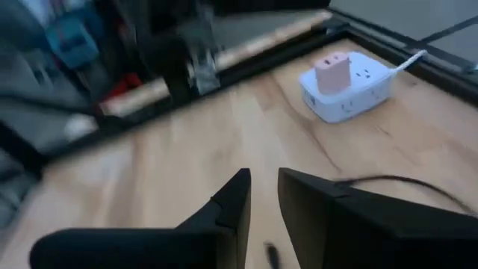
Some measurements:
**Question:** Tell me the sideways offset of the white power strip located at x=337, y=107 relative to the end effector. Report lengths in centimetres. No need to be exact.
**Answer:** 12 cm right

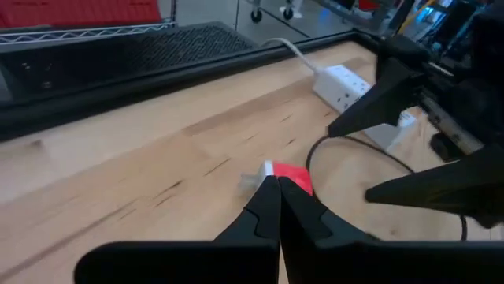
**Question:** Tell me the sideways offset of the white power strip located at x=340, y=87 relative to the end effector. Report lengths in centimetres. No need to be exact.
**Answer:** 11 cm right

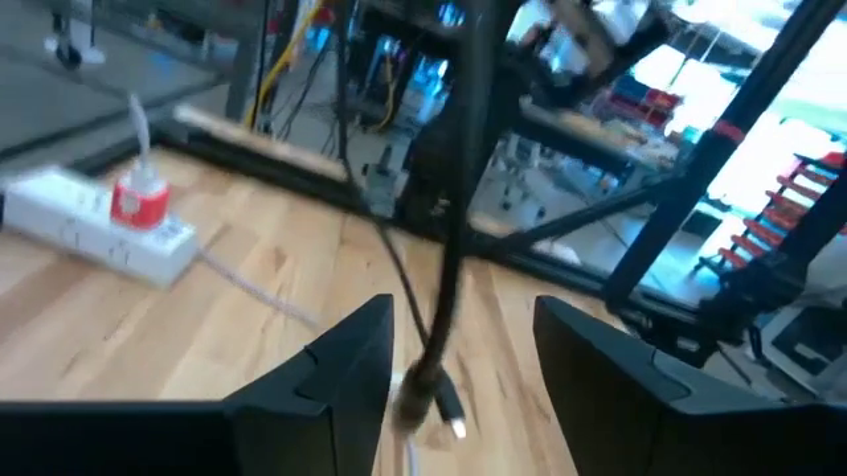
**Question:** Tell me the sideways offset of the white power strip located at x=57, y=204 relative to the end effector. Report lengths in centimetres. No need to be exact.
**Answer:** 31 cm left

